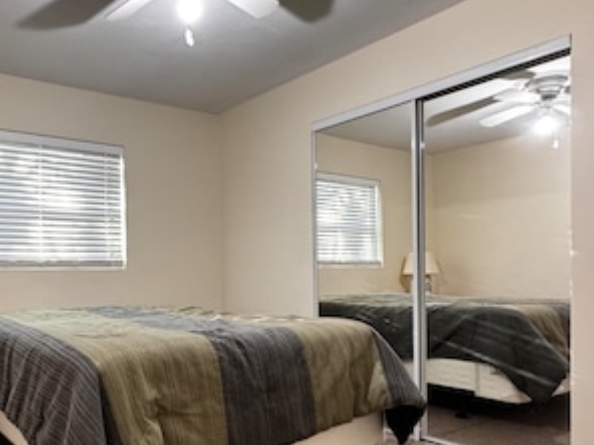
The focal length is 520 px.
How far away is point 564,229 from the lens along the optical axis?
2.86 metres

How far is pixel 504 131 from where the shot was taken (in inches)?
127

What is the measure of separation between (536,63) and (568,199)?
70cm

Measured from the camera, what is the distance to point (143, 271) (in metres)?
3.95

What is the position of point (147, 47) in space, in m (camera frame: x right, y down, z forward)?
(-0.94, -1.06, 3.21)

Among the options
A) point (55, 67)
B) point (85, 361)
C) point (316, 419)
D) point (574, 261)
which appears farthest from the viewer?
point (55, 67)

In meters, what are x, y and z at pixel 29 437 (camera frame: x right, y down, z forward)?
(-1.05, 0.85, 1.80)

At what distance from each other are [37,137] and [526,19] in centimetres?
294

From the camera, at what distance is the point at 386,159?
11.8 feet

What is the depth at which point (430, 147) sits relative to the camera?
342 centimetres

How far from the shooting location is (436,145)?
11.2 ft

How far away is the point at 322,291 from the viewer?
12.5 feet

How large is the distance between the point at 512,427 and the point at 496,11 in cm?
225

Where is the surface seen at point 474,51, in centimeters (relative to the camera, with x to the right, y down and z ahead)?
(85, -86, 315)

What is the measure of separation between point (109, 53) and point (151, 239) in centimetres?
144

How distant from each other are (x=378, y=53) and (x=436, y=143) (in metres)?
0.68

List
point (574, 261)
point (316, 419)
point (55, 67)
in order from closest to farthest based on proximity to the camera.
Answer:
point (316, 419) → point (574, 261) → point (55, 67)

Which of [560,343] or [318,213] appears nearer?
[560,343]

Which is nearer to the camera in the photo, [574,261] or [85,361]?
[85,361]

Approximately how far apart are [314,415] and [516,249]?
5.14ft

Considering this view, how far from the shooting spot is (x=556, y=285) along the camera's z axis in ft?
9.46

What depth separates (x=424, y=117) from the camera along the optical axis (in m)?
3.43

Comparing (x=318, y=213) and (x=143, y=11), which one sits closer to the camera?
(x=143, y=11)
